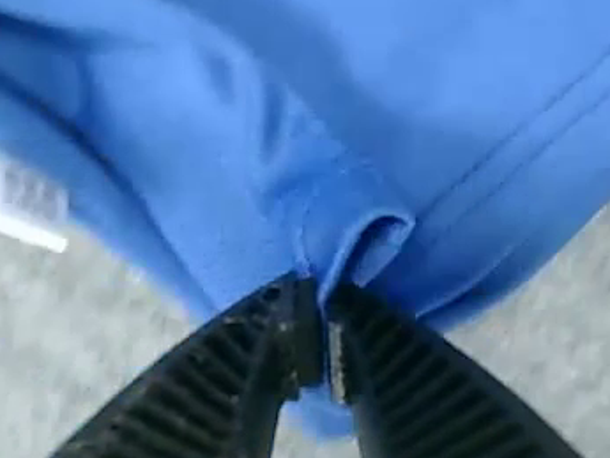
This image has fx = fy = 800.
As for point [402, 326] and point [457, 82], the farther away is point [457, 82].
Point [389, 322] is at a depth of 12 cm.
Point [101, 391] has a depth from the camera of 23 cm.
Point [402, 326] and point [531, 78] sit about 6 cm from each other.
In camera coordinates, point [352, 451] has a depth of 23 cm.
